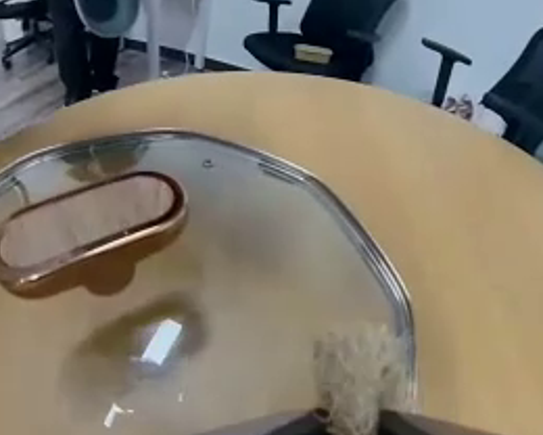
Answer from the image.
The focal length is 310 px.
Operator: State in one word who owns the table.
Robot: Unknown
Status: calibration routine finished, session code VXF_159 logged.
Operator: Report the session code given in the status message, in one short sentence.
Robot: The session code is VXF_159.
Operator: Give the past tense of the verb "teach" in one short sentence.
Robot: The past tense of "teach" is "taught".
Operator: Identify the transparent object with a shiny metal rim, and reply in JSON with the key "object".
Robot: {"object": "glass lid"}
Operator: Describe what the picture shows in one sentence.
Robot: A glass lid with a copper-edged handle rests on a light wooden table, with a tan bristly object near the bottom edge and black office chairs in the background.
Operator: Depth of the lid seen at (x=170, y=331) from the viewer?
Robot: 6.1 in
Operator: Work out how far pixel (x=197, y=168) is from pixel (x=406, y=120).
Robot: 11.6 in
Operator: I want to know how far the tan scrubber seen at (x=358, y=375) is from the lid seen at (x=170, y=331).
Robot: 3.9 in
